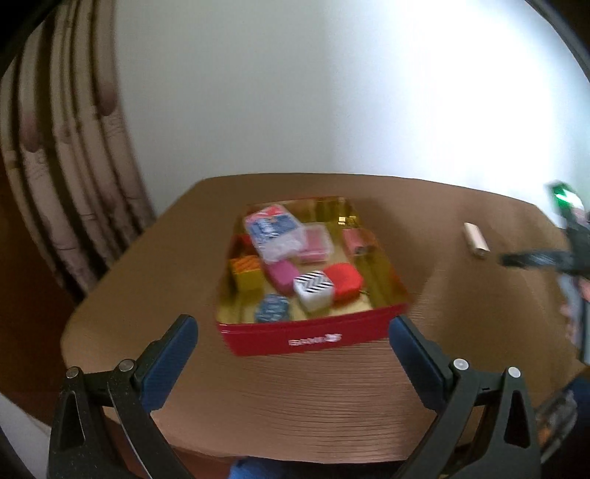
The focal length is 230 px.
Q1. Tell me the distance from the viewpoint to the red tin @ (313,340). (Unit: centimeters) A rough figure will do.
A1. 21 cm

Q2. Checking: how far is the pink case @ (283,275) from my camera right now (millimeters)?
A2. 289 mm

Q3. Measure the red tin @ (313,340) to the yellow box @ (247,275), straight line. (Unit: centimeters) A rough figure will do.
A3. 11 cm

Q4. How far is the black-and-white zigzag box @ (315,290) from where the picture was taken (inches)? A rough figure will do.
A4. 10 in

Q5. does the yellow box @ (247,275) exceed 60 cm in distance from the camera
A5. no

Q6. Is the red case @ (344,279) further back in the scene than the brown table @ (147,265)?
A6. no

